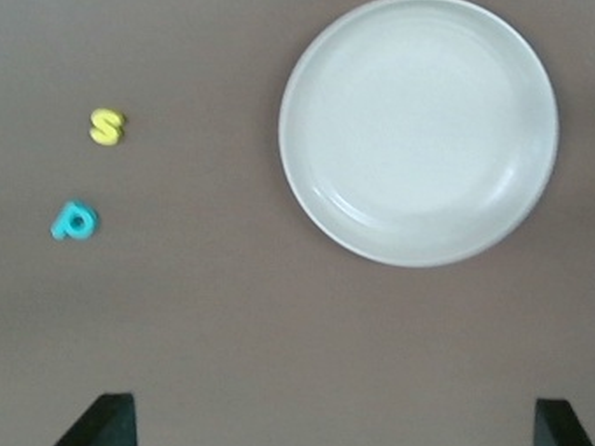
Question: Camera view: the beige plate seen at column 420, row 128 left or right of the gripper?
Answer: right

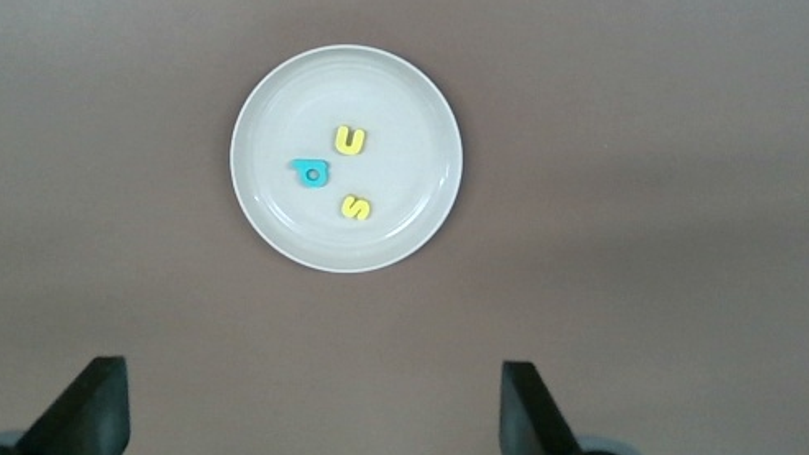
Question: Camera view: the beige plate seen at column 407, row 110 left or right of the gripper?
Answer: right

